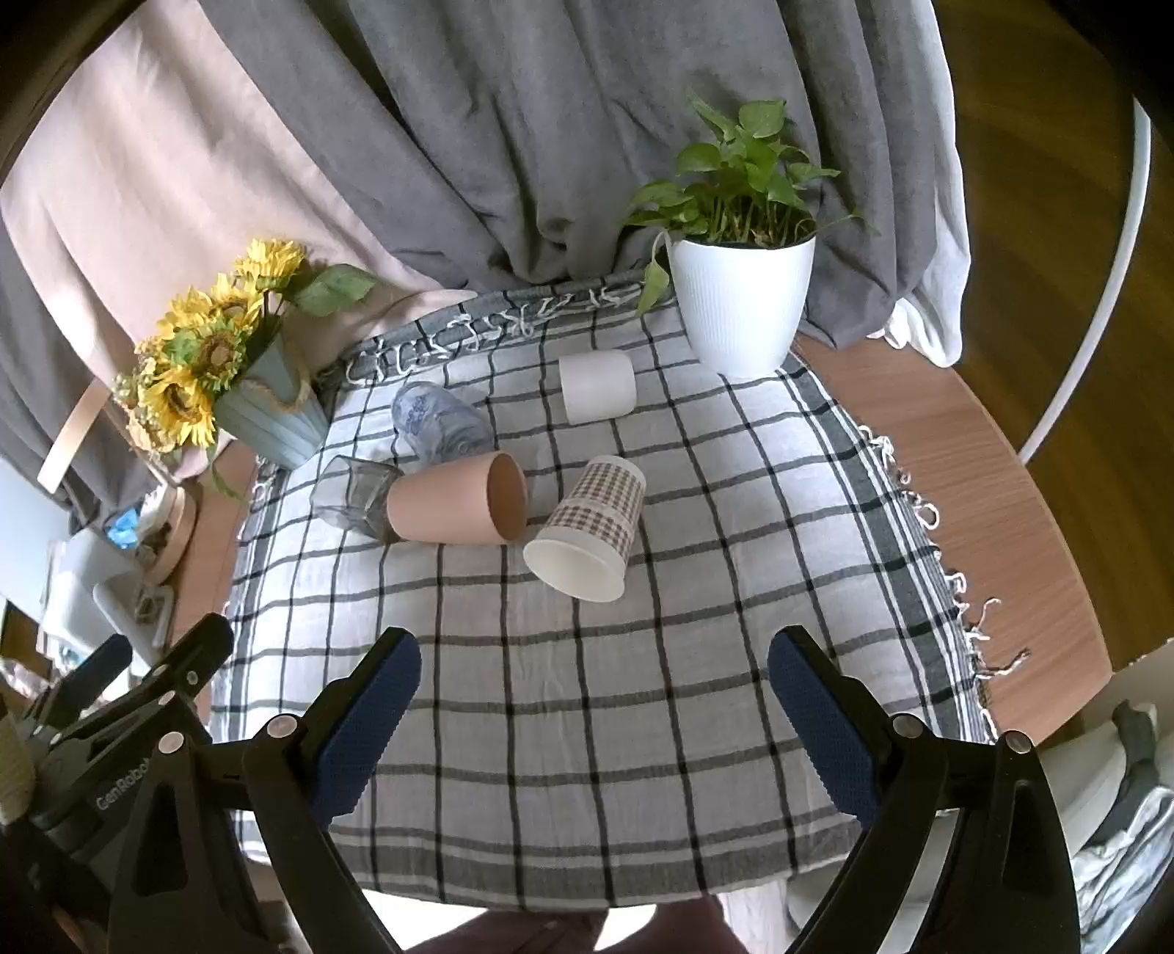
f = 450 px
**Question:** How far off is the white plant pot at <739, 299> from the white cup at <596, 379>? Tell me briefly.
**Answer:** Estimated: 0.145 m.

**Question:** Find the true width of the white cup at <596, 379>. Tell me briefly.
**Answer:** Something like 0.066 m.

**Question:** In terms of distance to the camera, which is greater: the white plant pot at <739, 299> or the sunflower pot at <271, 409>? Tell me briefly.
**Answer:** Probably the sunflower pot.

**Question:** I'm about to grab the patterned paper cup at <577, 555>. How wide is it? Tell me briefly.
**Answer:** Something like 0.059 m.

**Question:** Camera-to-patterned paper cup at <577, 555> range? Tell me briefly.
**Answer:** Close to 0.291 m.

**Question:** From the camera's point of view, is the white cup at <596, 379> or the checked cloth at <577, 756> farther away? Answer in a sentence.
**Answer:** The white cup is more distant.

